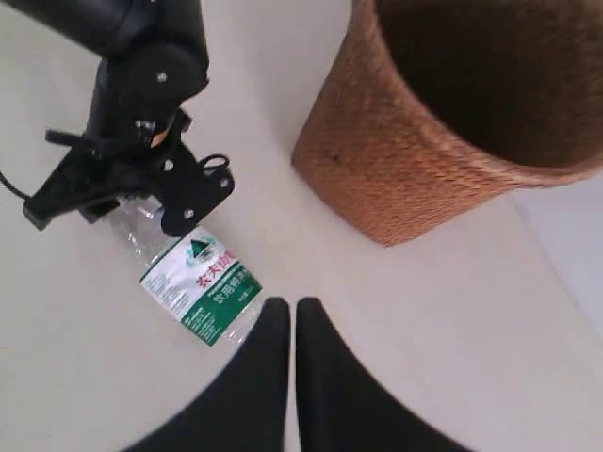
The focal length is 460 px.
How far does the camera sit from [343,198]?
481 millimetres

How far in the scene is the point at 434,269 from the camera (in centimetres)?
54.7

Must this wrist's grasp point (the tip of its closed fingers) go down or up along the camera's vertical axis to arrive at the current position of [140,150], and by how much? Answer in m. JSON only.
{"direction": "up", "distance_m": 0.072}

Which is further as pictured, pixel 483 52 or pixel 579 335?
pixel 579 335

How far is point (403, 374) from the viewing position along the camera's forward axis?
1.626ft

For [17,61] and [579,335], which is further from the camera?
[579,335]

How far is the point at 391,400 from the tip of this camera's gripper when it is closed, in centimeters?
4.9

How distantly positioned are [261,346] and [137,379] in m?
0.391

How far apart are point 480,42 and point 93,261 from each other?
44.3 cm

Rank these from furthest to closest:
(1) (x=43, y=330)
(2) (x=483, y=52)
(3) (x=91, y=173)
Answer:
1. (2) (x=483, y=52)
2. (1) (x=43, y=330)
3. (3) (x=91, y=173)

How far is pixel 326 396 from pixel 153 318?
0.412 m

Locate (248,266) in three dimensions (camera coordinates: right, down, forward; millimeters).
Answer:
(-55, 62, 492)

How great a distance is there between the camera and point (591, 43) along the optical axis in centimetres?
40.5

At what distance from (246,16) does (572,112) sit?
0.391 meters

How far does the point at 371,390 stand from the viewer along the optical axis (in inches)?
3.00

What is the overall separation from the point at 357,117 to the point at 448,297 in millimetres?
268

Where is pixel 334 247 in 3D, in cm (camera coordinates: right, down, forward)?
(4.0, 4.5, 52.4)

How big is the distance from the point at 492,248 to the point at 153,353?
409 millimetres

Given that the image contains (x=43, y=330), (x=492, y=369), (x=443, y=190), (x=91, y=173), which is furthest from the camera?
(x=492, y=369)

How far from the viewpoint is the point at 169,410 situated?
1.405ft

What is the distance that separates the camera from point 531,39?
44.0cm

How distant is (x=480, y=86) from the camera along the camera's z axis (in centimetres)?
50.9

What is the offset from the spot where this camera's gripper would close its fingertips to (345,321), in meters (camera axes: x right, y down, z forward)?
(0.049, 0.090, 0.379)

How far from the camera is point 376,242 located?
538 millimetres

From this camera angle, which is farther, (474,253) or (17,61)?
(474,253)

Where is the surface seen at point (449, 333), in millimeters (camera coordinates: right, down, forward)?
(169, 142, 525)

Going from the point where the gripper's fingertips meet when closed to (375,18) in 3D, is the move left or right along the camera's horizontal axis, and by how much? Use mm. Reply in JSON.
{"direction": "right", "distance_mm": 52}
